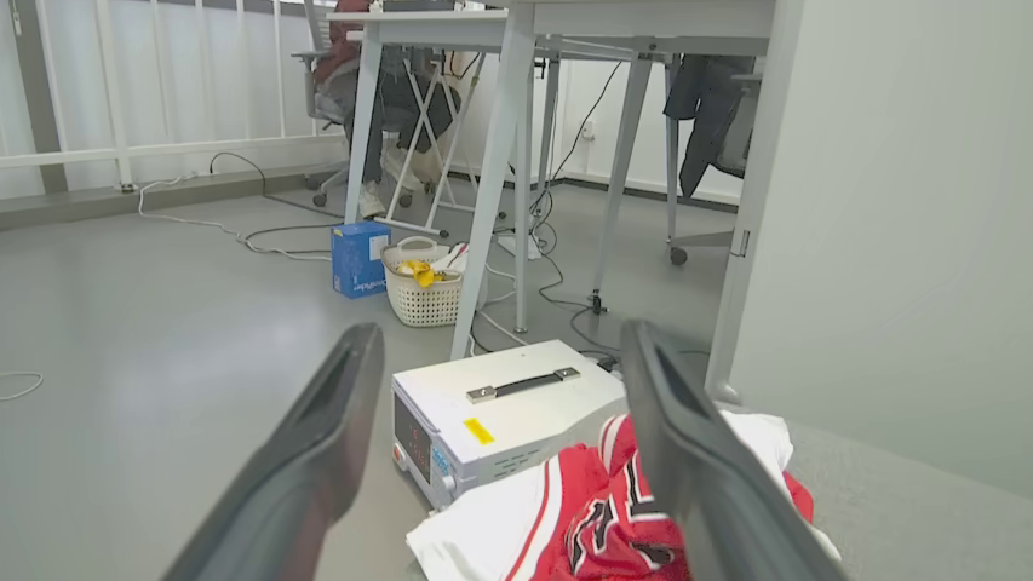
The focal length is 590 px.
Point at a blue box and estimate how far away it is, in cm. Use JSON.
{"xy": [359, 240], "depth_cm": 147.2}
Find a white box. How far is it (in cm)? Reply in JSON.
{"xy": [471, 437], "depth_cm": 73.0}
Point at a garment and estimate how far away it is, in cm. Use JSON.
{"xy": [557, 540], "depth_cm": 31.2}
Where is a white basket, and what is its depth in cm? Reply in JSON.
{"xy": [423, 304], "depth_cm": 132.1}
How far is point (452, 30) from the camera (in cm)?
120.2
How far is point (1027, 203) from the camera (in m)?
0.503
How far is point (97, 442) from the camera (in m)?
0.963
